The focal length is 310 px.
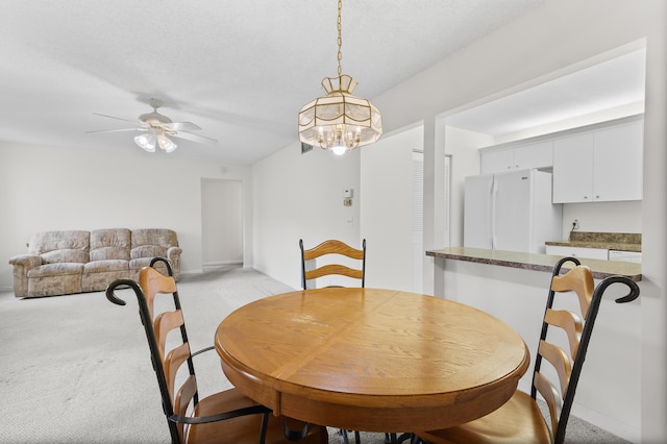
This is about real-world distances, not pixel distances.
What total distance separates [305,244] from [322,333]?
354 centimetres

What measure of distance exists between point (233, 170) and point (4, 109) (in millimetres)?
3773

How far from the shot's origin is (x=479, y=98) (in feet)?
7.09

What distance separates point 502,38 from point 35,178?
6.89 meters

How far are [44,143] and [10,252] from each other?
1876mm

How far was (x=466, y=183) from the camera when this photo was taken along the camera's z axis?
408 centimetres

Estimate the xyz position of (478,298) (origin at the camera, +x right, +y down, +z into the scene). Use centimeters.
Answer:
(107, 57, 230)

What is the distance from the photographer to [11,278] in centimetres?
510

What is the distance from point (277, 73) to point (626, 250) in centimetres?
373

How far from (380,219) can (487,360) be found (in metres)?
2.77

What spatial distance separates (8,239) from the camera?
5.08 meters

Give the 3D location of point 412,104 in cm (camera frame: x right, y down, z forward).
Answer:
(69, -103, 274)

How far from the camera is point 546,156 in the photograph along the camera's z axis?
382 cm

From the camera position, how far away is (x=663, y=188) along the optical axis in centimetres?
141

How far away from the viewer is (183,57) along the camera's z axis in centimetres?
236

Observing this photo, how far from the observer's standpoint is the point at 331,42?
7.07 ft

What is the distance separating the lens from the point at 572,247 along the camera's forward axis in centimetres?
339

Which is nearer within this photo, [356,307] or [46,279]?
[356,307]

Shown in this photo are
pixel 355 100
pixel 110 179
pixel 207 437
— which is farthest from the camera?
pixel 110 179

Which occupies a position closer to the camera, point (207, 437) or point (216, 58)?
point (207, 437)

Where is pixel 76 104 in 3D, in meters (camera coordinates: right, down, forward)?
(-2.74, -1.25, 3.32)

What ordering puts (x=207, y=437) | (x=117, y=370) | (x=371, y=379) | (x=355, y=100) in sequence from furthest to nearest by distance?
(x=117, y=370)
(x=355, y=100)
(x=207, y=437)
(x=371, y=379)

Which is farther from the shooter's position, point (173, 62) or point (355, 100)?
point (173, 62)
